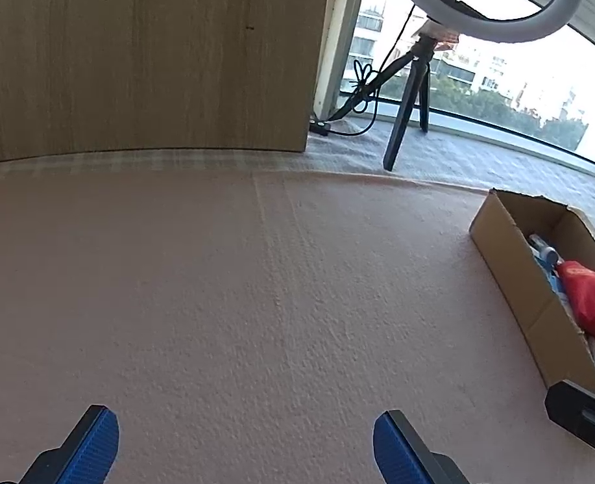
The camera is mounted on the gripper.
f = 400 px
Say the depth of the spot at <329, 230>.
around 40.0 cm
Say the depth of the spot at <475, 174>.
around 59.3 cm
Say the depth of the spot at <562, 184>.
around 70.6 cm
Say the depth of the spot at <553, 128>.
around 78.0 cm
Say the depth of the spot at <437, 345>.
around 32.1 cm
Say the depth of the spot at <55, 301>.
around 27.4 cm
